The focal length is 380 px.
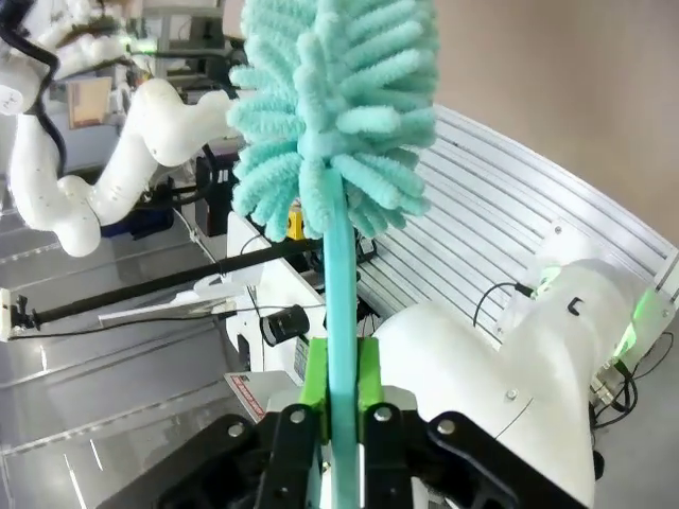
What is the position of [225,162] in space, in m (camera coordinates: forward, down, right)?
(2.280, -0.622, -0.713)

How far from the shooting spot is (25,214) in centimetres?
61.9

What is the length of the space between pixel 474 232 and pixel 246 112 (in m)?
0.562

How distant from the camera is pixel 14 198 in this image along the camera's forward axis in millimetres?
599

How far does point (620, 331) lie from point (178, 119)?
2.725 ft

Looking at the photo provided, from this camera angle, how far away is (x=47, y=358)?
2790mm

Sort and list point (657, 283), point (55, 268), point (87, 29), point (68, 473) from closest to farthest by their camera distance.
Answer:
point (657, 283) → point (87, 29) → point (68, 473) → point (55, 268)

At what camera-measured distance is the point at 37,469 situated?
2.163 m

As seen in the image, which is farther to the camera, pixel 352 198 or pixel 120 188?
pixel 120 188

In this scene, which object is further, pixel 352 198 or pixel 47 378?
pixel 47 378

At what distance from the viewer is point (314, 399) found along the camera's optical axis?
0.114 m

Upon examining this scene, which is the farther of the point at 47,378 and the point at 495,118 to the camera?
the point at 47,378

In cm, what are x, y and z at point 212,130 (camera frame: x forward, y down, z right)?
(76.3, -28.2, -27.2)

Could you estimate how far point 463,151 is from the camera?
1.970ft

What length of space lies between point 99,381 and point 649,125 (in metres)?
3.798

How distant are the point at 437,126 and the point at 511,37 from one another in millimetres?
269

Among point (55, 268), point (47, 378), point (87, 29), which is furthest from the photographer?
point (55, 268)

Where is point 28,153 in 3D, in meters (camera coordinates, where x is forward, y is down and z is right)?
(0.569, -0.220, -0.627)

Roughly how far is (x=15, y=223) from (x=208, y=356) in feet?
9.485

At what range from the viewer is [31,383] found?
2.550 m

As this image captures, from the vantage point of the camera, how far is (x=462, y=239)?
646mm

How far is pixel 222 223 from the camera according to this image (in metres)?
2.276

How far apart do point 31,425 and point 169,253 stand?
7.580 feet
